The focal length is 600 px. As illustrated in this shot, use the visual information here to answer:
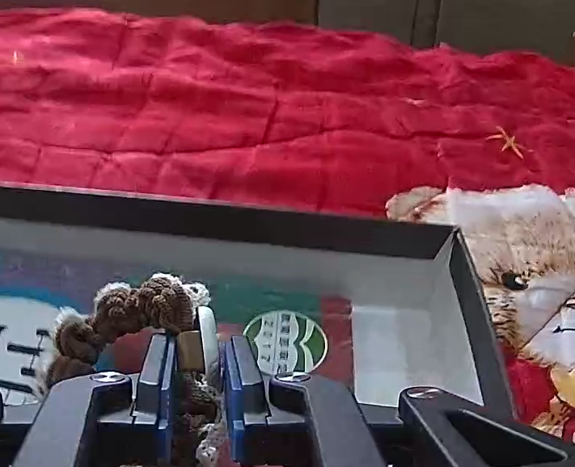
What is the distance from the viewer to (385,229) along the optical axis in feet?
0.714

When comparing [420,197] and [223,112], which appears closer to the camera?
[420,197]

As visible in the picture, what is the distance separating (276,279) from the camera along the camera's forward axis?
222mm

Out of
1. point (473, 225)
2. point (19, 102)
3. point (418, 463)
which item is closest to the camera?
point (418, 463)

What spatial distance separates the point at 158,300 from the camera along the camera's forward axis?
0.146m

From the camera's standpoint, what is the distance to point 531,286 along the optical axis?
25.2 centimetres

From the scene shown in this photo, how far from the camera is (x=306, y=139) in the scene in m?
0.337

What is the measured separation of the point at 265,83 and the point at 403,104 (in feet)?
0.303

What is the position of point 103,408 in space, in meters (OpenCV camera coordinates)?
(-0.028, 0.028, 0.089)

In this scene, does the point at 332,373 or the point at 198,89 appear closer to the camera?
the point at 332,373

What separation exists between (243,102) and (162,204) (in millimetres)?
164

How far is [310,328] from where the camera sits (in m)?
0.211

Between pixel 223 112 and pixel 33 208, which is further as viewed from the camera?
pixel 223 112

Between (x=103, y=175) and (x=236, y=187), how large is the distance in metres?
0.067

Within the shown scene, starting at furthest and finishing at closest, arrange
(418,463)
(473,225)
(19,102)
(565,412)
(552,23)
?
(552,23) > (19,102) > (473,225) > (565,412) > (418,463)

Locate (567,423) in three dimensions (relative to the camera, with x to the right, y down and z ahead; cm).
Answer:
(10.2, 6.8, 19.2)

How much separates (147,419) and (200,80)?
0.326m

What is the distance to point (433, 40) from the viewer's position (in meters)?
1.267

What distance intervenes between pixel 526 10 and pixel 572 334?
3.905 ft

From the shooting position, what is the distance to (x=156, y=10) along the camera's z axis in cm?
57.7

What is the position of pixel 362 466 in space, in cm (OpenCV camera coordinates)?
(1.0, 2.9, 7.1)

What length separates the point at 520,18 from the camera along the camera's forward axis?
122.1 cm

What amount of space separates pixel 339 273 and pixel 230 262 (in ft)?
0.132
